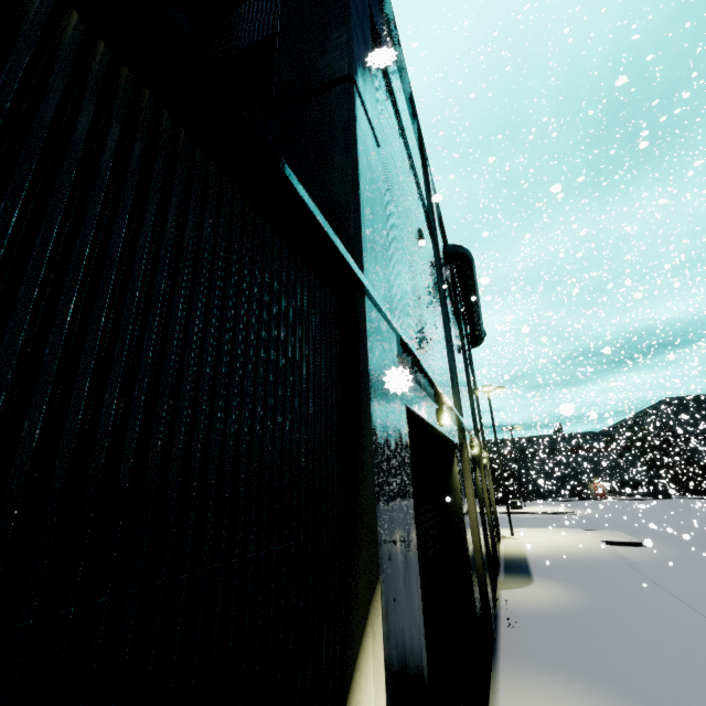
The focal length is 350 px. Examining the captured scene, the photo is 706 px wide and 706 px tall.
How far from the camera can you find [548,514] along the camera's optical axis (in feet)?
125

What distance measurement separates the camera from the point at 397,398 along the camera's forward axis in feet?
10.5

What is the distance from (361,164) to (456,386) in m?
7.87

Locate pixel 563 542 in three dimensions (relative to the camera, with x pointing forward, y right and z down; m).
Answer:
(20.28, 12.07, 10.87)

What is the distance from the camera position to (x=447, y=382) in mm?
9375

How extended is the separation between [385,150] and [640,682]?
10402 mm

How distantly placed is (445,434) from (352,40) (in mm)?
6485

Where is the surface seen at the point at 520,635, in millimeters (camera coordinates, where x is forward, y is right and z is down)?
(8320, 3939, 6669)

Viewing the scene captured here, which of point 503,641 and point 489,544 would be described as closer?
point 503,641

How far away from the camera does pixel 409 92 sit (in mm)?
11000

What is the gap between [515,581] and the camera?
12.7 meters

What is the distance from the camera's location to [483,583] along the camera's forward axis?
8.45 meters

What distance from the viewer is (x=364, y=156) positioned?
3545 mm

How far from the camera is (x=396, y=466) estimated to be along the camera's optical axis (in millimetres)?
2824

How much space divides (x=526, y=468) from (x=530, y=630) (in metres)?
64.6

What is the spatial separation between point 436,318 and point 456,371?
1.91m

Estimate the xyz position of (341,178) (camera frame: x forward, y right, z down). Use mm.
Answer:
(3207, -105, -1588)

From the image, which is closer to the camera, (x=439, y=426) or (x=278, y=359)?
(x=278, y=359)

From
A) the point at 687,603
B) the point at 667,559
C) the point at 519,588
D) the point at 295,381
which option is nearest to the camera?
the point at 295,381

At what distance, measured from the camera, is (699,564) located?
15.4 m

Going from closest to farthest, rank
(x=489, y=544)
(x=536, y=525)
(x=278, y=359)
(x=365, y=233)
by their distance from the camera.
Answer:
1. (x=278, y=359)
2. (x=365, y=233)
3. (x=489, y=544)
4. (x=536, y=525)

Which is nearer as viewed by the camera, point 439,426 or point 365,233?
point 365,233

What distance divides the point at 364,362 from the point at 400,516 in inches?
48.6
